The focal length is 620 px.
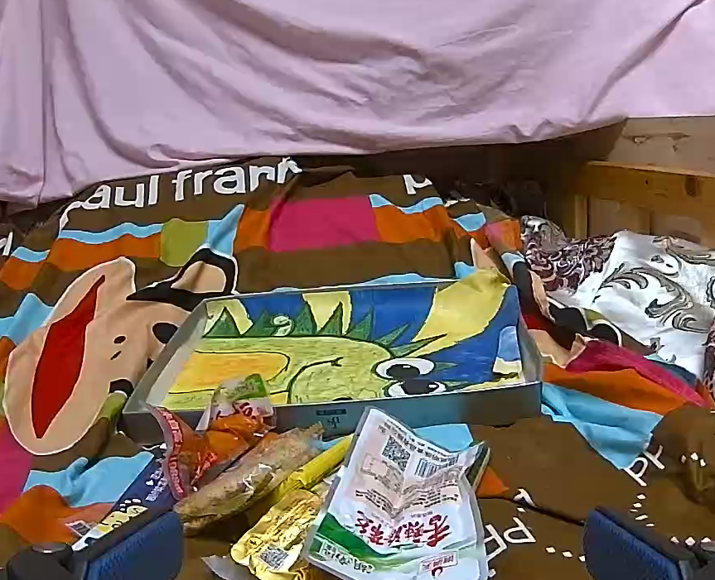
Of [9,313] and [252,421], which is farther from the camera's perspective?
[9,313]

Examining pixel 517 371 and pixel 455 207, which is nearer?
pixel 517 371

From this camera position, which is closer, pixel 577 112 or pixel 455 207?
pixel 577 112

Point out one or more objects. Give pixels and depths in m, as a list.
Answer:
- white-green pouch [406,520]: 0.317 m

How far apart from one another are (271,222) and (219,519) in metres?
0.506

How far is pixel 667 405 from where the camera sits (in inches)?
14.20

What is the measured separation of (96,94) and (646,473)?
1024 mm

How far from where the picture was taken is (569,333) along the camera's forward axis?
55.0 cm

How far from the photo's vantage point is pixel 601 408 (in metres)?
0.416

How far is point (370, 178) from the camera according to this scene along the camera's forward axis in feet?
3.030

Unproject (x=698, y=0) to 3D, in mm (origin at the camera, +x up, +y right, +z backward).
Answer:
(463, 510, -773)

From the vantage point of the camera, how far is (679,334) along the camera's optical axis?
1.519 ft

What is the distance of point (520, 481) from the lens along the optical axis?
0.360m

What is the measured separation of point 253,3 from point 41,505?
82.9 cm

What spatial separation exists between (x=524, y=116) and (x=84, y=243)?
640 mm

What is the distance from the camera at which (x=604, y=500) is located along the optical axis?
12.72 inches

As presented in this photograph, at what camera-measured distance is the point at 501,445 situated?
16.49 inches

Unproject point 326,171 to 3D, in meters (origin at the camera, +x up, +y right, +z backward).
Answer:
(0.174, -0.045, -0.899)
